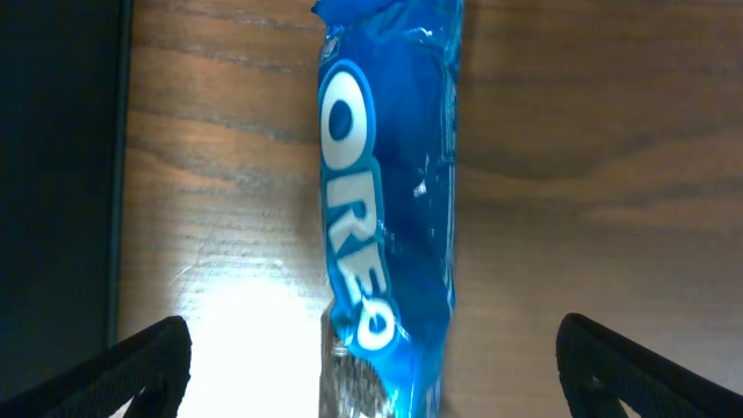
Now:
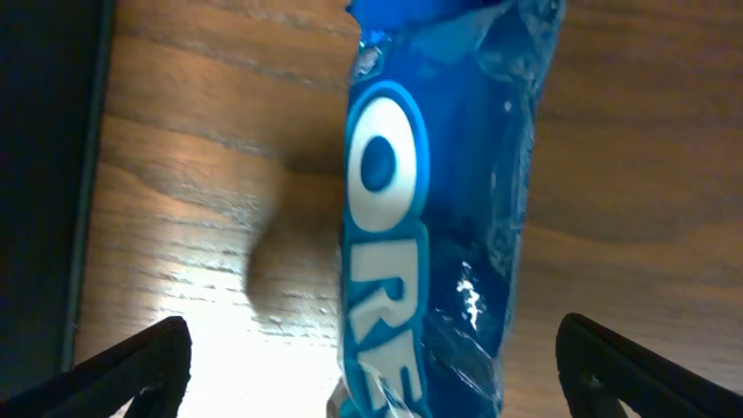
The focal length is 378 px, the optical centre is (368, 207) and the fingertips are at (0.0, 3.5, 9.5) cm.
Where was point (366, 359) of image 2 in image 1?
[343, 265]
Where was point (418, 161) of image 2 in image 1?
[368, 114]
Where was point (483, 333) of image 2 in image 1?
[430, 236]
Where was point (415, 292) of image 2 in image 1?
[372, 209]
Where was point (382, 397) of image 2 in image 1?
[358, 293]
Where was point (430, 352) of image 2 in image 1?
[391, 257]
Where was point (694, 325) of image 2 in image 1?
[616, 243]
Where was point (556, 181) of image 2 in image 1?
[492, 133]
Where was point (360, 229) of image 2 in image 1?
[331, 169]
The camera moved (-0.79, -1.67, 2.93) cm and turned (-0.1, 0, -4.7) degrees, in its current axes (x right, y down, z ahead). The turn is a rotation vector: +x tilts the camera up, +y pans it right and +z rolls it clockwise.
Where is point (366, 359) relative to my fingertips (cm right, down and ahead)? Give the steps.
In image 1: (343, 265)
Lens distortion: small
Corrected for the turn = (343, 265) rotated by (0.1, 0, 4.7) degrees = (338, 262)
Parallax in y = 262 - 359 = -97 px
Pixels from centre = 262 - 207 = 55 px
Depth = (focal length × move down - pixels from centre × move ahead) / parallax = (378 × (-1.67) - 55 × 2.93) / (-97) = (-631.26 - 161.15) / (-97) = -792.41 / (-97) = 8.2 cm
Right of the camera = (x - centre x) × depth / focal length = (366 - 368) × 8.2 / 378 = 0.0 cm
Down from the camera = (y - centre y) × depth / focal length = (359 - 207) × 8.2 / 378 = 3.3 cm
Offset = (right, down, depth) - fingertips = (0.0, 3.3, 8.2) - (0.0, 3.5, 9.5) = (0.0, -0.2, -1.3) cm
Would the fingertips close on that exact spot? yes
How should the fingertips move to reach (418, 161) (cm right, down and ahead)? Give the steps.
In image 1: (368, 114)
Lens distortion: small
Corrected for the turn = (368, 114) rotated by (0.1, 0, 4.7) degrees = (376, 114)
Parallax in y = 114 - 161 = -47 px
Pixels from centre = 114 - 207 = -93 px
Depth = (focal length × move down - pixels from centre × move ahead) / parallax = (378 × (-1.67) - (-93) × 2.93) / (-47) = (-631.26 - (-272.49)) / (-47) = -358.77 / (-47) = 7.6 cm
Right of the camera = (x - centre x) × depth / focal length = (418 - 368) × 7.6 / 378 = 1.0 cm
Down from the camera = (y - centre y) × depth / focal length = (161 - 207) × 7.6 / 378 = -0.9 cm
Offset = (right, down, depth) - fingertips = (1.0, -0.9, 7.6) - (0.0, 3.5, 9.5) = (1.0, -4.4, -1.9) cm
Would the fingertips close on that exact spot? no
